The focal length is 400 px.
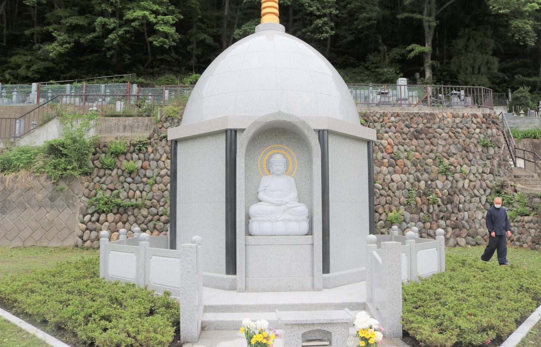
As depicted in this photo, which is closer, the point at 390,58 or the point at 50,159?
the point at 50,159

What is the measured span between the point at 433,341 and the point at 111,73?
99.1 ft

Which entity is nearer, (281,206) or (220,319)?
(220,319)

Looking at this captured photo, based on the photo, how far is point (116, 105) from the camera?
17.7m

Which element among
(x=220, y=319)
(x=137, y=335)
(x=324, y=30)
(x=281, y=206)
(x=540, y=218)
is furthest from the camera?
(x=324, y=30)

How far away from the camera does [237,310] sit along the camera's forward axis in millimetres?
6422

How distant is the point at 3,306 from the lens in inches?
272

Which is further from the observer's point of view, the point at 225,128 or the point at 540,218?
the point at 540,218

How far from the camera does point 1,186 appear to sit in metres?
14.4

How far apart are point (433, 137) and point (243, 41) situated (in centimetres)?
1022

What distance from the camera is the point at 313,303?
6.53m

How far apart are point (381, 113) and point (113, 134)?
1108 cm

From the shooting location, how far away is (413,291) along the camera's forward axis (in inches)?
260

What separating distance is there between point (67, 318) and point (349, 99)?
7283mm

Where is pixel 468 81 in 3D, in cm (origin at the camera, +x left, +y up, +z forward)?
(-1415, 659, 2841)

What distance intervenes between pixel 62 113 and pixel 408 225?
1467cm

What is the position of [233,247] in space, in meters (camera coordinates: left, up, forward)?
(0.70, -1.40, 7.55)

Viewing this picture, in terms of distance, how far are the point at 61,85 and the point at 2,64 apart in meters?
12.6

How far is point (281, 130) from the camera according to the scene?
327 inches

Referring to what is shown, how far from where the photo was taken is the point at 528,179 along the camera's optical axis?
1667 cm

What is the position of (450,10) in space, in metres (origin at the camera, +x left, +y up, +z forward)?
(-14.46, 13.08, 31.88)

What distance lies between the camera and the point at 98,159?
49.8 ft

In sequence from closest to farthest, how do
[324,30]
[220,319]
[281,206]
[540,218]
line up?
[220,319], [281,206], [540,218], [324,30]
